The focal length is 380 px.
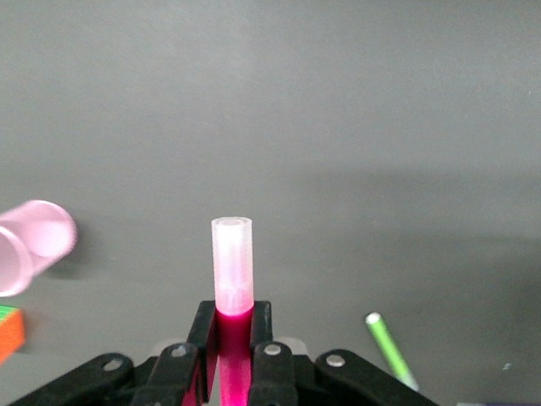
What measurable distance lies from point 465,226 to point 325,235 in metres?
0.166

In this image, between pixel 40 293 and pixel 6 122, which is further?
pixel 40 293

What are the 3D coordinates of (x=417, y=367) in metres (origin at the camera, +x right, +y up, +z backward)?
(0.199, -0.222, -0.516)

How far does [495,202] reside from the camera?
44.5 centimetres

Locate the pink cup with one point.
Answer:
(8, 248)

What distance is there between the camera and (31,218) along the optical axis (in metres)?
0.446

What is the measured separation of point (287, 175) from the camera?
455 mm

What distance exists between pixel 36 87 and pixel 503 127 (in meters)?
0.548

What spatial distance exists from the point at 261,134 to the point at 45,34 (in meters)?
0.279

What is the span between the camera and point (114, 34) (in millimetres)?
423

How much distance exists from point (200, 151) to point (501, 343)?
45.7 centimetres

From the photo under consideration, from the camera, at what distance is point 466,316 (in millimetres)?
489

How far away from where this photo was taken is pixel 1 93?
0.452 meters

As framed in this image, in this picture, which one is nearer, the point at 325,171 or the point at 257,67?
the point at 257,67

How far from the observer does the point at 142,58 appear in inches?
16.86

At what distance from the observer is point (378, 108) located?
42.5cm

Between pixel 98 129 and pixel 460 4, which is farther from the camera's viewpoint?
pixel 98 129

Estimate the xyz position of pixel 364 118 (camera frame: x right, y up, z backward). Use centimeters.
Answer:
(10.6, 9.6, -42.9)

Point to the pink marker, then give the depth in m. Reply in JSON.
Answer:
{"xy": [233, 290], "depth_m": 0.145}
